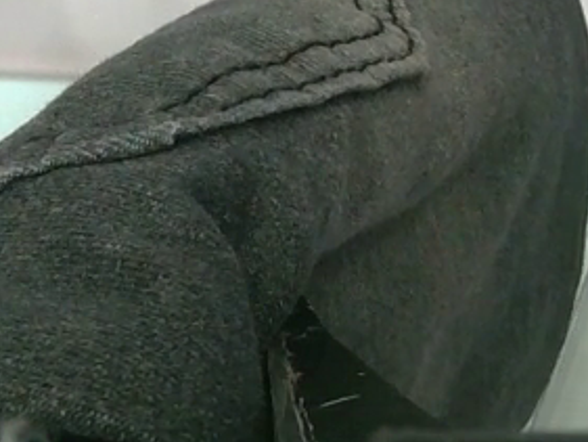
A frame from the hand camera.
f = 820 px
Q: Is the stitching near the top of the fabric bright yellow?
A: No, the stitching near the top of the fabric is dark, not bright yellow.
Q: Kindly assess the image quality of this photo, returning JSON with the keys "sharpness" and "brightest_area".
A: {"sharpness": "somewhat soft", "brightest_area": "upper left background"}
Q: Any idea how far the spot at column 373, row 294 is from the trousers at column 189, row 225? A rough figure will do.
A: 6 cm
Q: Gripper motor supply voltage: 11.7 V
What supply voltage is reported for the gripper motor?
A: The reported gripper motor supply voltage is 11.7 V.
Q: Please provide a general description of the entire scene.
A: A close view shows dark grey, denim-like fabric filling most of the frame, with folds and a stitched seam running across its upper part. A dark, scuffed surface is visible at the lower centre, and small areas of a pale background appear at the upper left and along the right edge.
